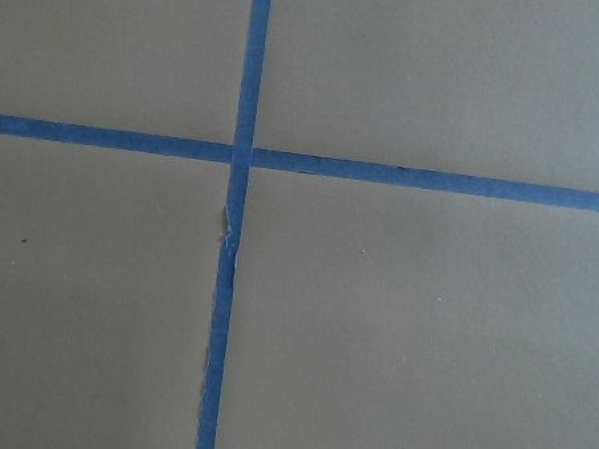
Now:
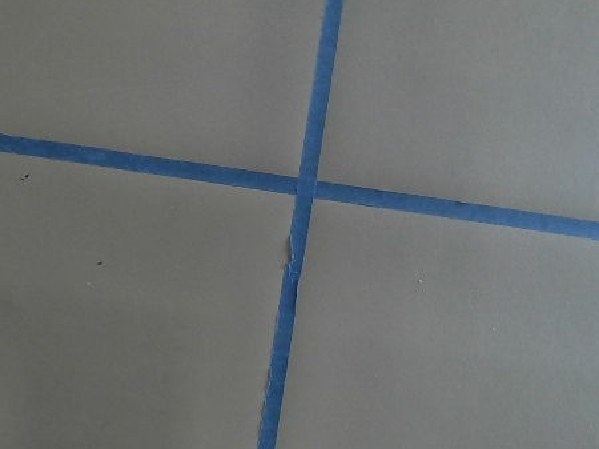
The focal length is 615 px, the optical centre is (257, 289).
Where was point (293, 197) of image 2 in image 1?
[228, 166]
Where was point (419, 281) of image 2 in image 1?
[362, 251]
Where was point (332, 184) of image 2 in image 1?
[268, 151]
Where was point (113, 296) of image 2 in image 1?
[40, 275]
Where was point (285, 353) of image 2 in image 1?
[224, 330]
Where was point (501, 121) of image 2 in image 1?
[443, 82]
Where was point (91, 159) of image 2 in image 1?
[10, 129]
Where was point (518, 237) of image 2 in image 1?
[463, 203]
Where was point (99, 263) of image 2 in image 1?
[23, 240]
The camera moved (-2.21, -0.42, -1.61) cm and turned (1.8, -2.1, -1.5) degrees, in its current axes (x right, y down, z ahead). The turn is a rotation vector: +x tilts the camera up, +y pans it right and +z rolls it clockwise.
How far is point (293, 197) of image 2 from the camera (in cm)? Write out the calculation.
In image 1: (228, 166)
Lens distortion: small
With the camera's turn undone = (228, 166) rotated by (-1.8, 2.1, 1.5) degrees = (254, 186)
Disparity in x = 254 − 293 = -39 px
Pixels from centre = 254 − 257 = -3 px
Depth = (focal length × move right − pixels from centre × move ahead) / disparity = (615 × (-2.21) − (-3) × (-1.61)) / (-39) = (-1359.15 − 4.83) / (-39) = -1363.98 / (-39) = 35.0 cm
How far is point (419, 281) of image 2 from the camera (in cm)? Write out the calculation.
In image 1: (362, 251)
Lens distortion: small
With the camera's turn undone = (362, 251) rotated by (-1.8, 2.1, 1.5) degrees = (386, 273)
Disparity in x = 386 − 419 = -33 px
Pixels from centre = 386 − 257 = 129 px
Depth = (focal length × move right − pixels from centre × move ahead) / disparity = (615 × (-2.21) − 129 × (-1.61)) / (-33) = (-1359.15 − (-207.69)) / (-33) = -1151.46 / (-33) = 34.9 cm
